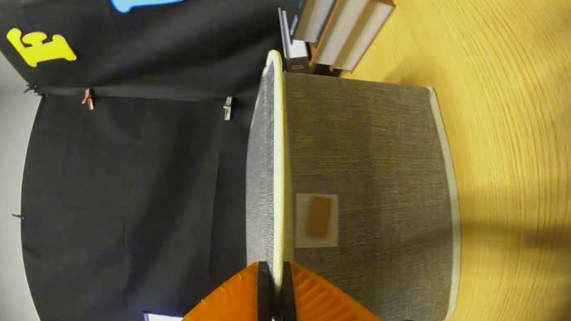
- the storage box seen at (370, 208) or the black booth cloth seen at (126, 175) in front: The storage box
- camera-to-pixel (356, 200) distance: 182 mm
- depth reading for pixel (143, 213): 1001 mm
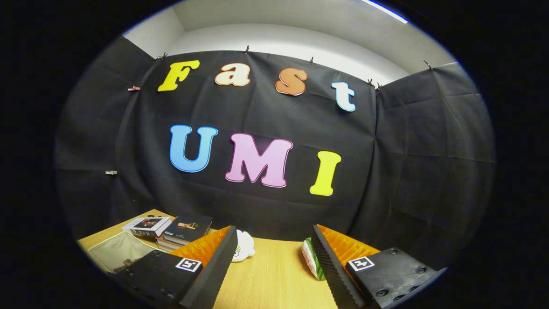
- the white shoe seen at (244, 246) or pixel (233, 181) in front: The white shoe seen at (244, 246)
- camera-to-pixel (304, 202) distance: 904 mm
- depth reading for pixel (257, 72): 928 mm
